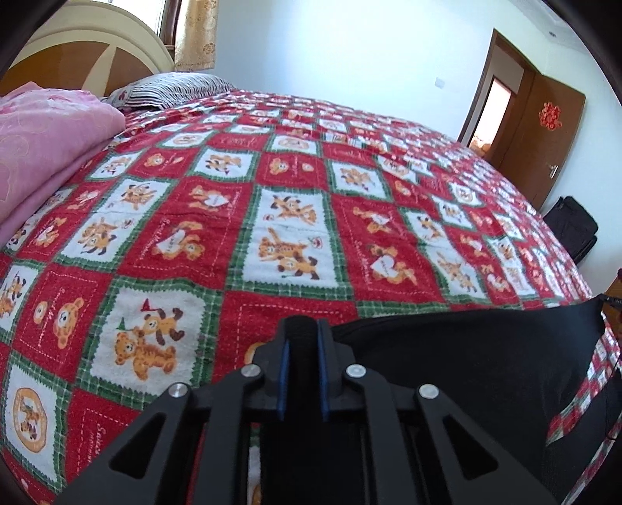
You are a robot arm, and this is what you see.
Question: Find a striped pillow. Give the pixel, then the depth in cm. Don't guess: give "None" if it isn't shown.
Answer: 175,87, 58.8 cm

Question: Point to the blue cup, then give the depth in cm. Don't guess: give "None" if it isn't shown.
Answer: None

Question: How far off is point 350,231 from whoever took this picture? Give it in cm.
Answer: 23.7

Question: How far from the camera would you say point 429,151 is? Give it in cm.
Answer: 65.0

